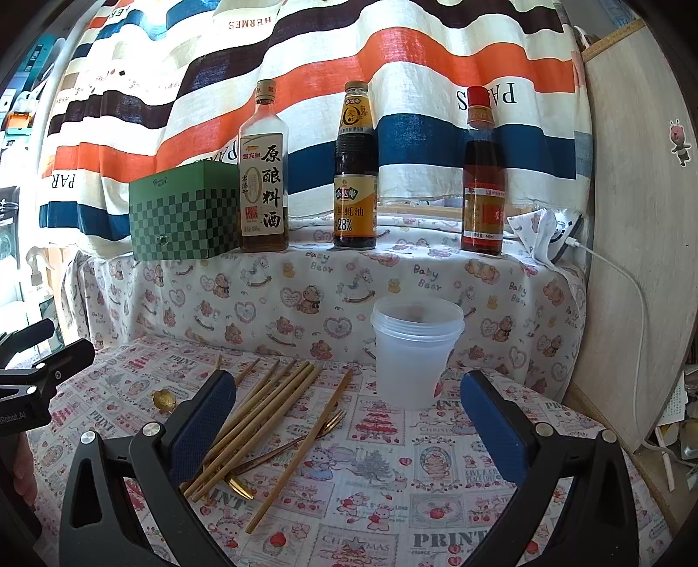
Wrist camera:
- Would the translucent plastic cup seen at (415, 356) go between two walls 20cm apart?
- yep
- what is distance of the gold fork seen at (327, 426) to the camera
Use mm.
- 234mm
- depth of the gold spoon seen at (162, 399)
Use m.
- 0.220m
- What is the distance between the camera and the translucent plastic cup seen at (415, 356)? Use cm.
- 23.5cm
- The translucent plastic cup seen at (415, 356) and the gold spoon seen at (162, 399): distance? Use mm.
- 267mm
